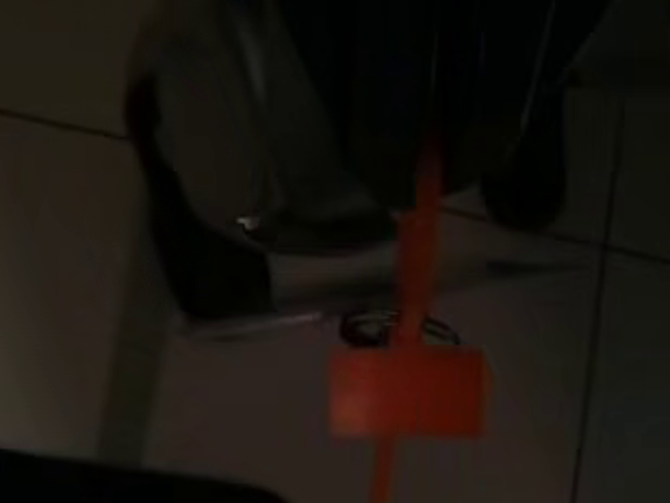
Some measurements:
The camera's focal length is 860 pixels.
estimated depth of pixel 79,163 = 65.1 cm
lens-to-pixel 89,328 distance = 63.9 cm
pixel 599,272 depth value = 72.6 cm
farther of pixel 636,222 and pixel 291,228 = pixel 636,222
pixel 564,202 range from camera = 72.6 cm
camera-to-pixel 432,404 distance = 11.7 cm
